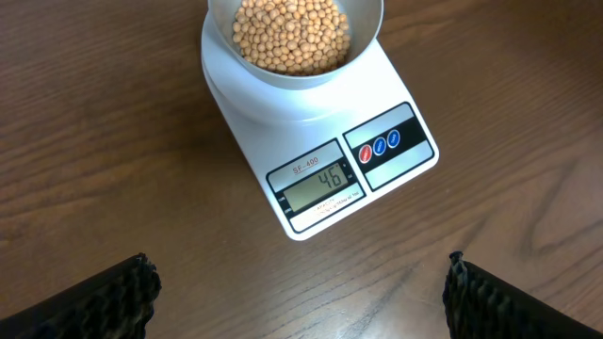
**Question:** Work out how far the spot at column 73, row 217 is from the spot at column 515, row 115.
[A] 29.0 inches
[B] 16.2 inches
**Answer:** [B]

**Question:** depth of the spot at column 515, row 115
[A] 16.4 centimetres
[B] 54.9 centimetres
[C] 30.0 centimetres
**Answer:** [C]

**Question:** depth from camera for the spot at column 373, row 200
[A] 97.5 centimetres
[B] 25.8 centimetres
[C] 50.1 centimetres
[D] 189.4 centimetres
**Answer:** [B]

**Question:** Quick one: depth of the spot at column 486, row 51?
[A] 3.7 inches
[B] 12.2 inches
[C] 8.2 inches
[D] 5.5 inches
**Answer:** [B]

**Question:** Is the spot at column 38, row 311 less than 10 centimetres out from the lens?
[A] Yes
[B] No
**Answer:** [A]

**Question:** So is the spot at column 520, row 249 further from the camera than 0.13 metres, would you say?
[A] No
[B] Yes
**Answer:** [B]

